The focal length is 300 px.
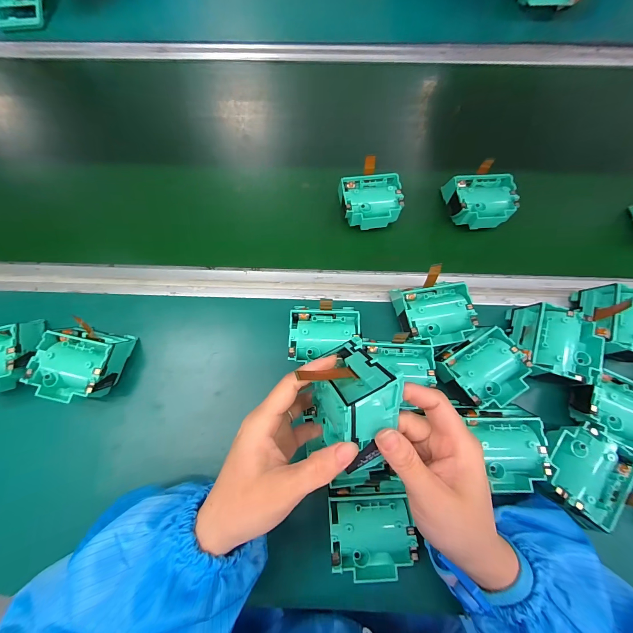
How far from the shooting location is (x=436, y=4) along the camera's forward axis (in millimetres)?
660

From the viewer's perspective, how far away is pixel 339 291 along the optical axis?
367 millimetres

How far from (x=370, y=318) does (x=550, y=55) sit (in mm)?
571

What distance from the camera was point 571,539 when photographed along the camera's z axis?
0.235 metres

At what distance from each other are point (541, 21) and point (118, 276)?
853 mm

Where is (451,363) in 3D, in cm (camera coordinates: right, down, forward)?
(14.0, 4.9, 30.9)

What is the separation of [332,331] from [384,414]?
133mm

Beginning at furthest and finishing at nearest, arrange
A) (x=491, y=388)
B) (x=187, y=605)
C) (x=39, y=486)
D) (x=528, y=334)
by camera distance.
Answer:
(x=39, y=486), (x=528, y=334), (x=491, y=388), (x=187, y=605)

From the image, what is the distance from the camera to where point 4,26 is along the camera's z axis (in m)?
0.527

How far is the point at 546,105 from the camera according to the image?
51.8cm

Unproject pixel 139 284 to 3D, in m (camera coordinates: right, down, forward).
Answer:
(-0.224, -0.041, 0.377)

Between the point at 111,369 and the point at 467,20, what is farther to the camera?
the point at 467,20

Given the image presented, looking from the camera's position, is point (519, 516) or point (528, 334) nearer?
point (519, 516)

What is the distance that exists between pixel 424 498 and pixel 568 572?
14.1 cm

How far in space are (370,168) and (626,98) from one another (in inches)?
21.21

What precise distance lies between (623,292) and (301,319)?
35.1 centimetres

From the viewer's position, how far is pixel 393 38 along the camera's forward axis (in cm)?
74.5

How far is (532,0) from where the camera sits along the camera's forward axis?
0.520 metres

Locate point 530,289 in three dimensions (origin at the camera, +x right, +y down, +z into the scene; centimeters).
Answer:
(26.4, -3.3, 36.6)

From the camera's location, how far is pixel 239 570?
20.0 centimetres

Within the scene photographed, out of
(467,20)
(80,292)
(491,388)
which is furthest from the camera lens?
(467,20)

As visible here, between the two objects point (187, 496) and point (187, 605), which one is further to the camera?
point (187, 496)

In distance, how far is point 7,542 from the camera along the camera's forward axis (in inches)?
21.15
